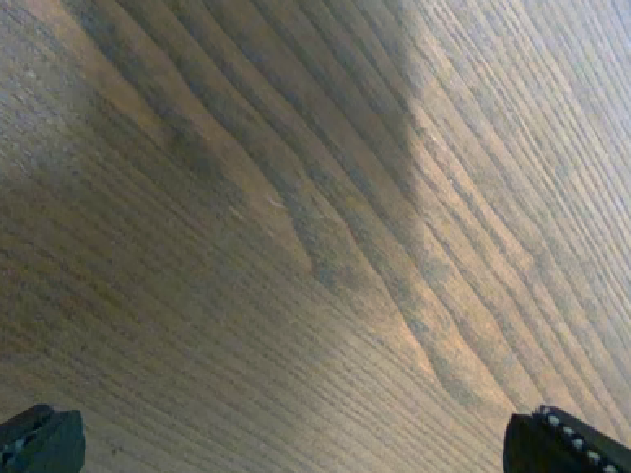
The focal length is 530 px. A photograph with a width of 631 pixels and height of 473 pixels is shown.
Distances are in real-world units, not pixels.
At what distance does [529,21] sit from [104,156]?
0.180m

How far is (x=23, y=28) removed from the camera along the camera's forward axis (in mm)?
125

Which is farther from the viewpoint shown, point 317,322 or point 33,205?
point 317,322

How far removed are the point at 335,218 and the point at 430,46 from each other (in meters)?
0.074

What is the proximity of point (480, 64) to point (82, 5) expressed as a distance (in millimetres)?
145

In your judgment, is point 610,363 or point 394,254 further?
point 610,363

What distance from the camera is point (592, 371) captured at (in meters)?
0.266

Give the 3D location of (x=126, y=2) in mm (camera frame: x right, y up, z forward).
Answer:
(-50, 61, 137)

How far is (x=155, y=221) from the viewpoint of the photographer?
0.475 ft

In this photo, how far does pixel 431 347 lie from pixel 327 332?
50 mm

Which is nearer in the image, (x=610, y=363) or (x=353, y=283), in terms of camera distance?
(x=353, y=283)

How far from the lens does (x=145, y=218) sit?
14.3 centimetres

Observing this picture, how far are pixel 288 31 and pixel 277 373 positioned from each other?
107mm

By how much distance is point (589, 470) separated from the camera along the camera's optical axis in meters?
0.078

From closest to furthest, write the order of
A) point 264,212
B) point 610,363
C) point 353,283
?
point 264,212 < point 353,283 < point 610,363

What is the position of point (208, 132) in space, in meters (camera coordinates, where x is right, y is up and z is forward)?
(-0.031, 0.030, 0.151)

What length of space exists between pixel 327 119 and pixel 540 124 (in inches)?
4.29

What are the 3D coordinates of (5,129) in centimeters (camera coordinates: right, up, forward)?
(-7.4, 2.6, 12.4)

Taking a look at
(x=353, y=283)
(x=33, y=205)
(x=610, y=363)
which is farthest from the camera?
(x=610, y=363)

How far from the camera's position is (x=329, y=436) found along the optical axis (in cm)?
18.1

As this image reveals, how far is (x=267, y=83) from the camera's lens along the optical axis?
0.160 m

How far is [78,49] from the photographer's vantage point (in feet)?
0.432

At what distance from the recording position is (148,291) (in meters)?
0.145
